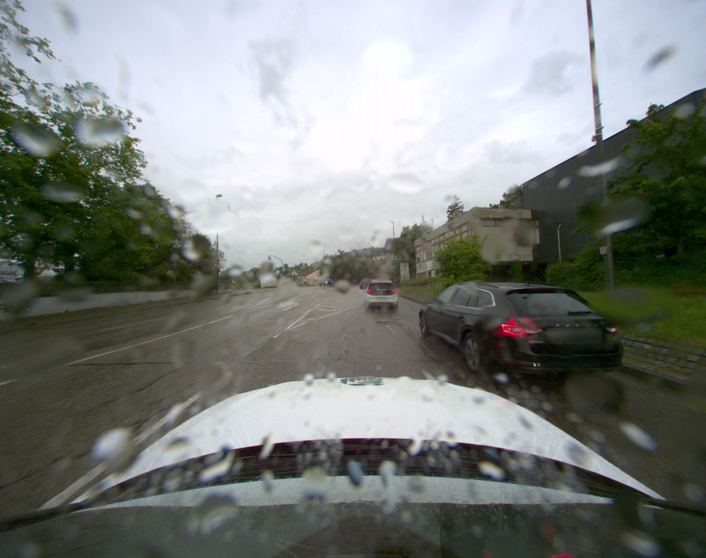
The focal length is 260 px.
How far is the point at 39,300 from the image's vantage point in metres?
12.2

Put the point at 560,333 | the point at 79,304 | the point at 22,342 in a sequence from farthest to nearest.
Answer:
the point at 79,304
the point at 22,342
the point at 560,333

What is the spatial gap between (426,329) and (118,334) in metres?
9.32

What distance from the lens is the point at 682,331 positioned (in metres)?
4.42

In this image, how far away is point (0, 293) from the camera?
12922 millimetres

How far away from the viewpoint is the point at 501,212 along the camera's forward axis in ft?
80.6

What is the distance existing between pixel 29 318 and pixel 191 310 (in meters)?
6.05

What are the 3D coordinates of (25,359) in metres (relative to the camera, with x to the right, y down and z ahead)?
(-7.14, 1.73, 5.66)

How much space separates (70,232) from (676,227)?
27069 millimetres

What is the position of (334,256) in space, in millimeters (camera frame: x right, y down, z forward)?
(-6462, -5745, 72822)

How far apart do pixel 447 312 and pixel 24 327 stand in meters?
14.6

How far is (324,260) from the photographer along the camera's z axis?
231 feet

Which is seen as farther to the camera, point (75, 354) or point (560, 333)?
point (75, 354)

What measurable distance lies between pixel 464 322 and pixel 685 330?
368 cm

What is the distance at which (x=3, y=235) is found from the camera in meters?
12.4

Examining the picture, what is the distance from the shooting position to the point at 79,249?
13.4 meters

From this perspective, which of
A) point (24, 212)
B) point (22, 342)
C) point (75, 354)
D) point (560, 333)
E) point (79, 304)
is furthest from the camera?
point (79, 304)

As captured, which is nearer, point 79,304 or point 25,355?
point 25,355

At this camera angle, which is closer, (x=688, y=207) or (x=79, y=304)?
(x=688, y=207)

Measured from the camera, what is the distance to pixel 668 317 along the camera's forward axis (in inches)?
207

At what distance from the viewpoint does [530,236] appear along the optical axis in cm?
2535

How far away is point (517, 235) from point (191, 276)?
3497 cm

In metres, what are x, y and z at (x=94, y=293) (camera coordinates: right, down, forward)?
(-16.18, 0.98, 16.23)
